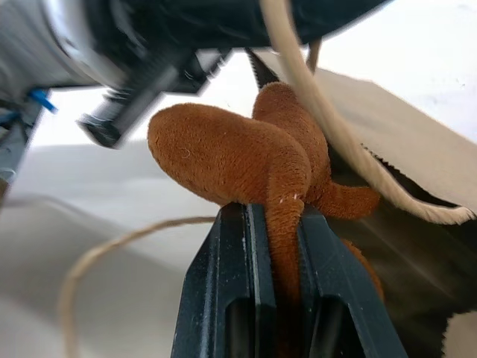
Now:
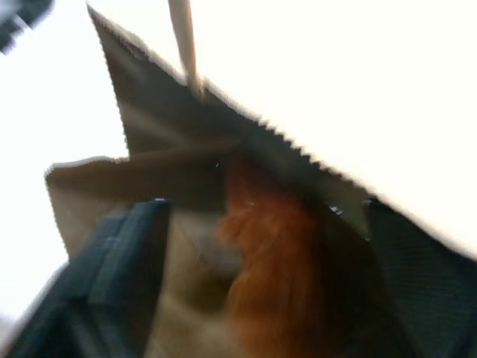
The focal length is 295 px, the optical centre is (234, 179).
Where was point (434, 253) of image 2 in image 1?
on the gripper
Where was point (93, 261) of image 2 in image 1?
on the gripper
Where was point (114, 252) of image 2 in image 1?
on the gripper
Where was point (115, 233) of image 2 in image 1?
on the gripper
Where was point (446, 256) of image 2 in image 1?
on the gripper
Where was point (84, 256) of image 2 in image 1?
on the gripper
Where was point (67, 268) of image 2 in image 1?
on the gripper
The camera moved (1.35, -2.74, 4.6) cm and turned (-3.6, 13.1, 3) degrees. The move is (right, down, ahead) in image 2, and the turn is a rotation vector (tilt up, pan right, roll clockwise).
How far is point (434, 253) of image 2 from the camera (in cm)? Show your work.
Same point in image 1: it moves with the camera, so can't triangulate
Depth ~ 6.7 cm
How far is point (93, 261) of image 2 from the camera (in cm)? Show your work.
Same point in image 1: it moves with the camera, so can't triangulate
Depth ~ 6.1 cm
